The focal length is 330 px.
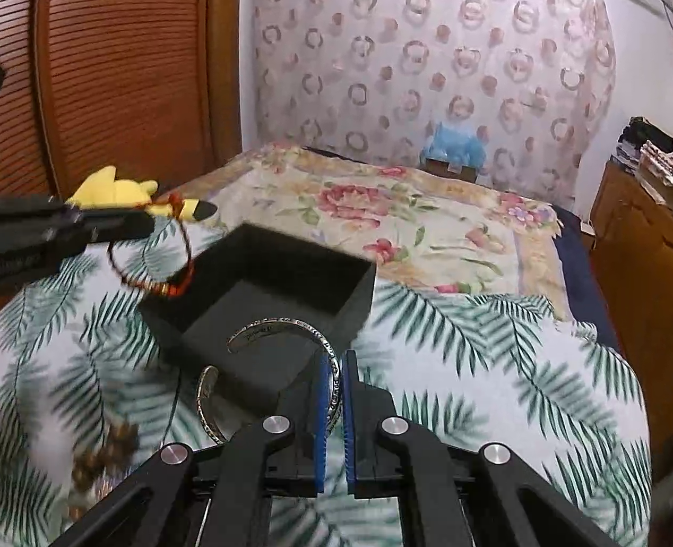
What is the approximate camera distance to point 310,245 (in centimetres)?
26.0

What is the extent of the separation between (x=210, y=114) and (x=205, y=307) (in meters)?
1.271

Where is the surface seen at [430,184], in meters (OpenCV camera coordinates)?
(0.379, -0.361, 1.249)

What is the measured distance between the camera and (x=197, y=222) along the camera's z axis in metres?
0.832

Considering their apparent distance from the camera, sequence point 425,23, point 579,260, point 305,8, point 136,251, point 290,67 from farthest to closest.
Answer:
point 290,67 → point 305,8 → point 425,23 → point 579,260 → point 136,251

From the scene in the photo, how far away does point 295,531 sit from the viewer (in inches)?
5.53

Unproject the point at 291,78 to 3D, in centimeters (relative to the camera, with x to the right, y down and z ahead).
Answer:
(-30.2, -130.8, 190.0)

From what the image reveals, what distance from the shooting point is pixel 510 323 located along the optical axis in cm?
26.8

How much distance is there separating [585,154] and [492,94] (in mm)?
683

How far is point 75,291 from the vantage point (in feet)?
0.935

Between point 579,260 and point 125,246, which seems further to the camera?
point 579,260

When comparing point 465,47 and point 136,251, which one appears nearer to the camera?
point 136,251

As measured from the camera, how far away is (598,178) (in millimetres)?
1492

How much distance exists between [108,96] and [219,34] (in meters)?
0.616

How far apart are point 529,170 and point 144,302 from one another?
6.740 feet

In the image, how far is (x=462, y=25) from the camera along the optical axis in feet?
4.477

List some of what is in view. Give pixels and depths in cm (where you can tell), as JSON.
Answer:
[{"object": "black open box", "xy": [278, 289], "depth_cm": 29.2}, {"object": "red cord bracelet", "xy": [151, 267]}, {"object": "silver cuff bangle", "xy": [278, 326]}]

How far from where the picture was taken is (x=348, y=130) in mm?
1997
